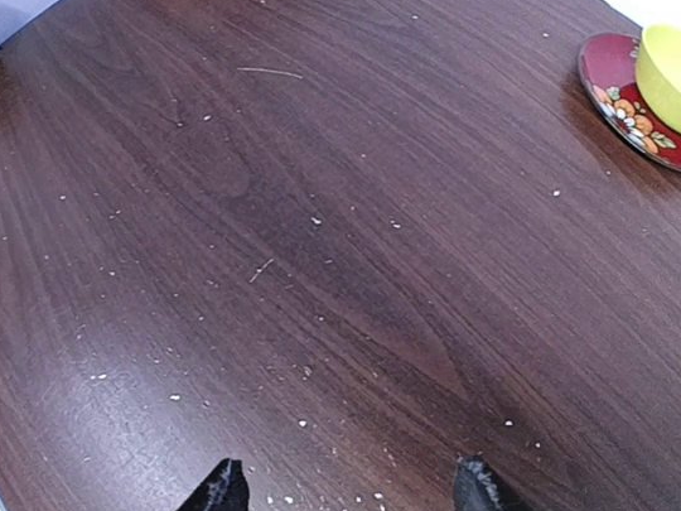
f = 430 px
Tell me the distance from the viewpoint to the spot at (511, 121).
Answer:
Around 28.3cm.
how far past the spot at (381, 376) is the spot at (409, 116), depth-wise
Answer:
Around 6.8cm.
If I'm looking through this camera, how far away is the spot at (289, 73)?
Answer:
Around 30.8cm.
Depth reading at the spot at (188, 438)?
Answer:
Around 20.7cm.
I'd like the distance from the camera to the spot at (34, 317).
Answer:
Around 23.7cm.
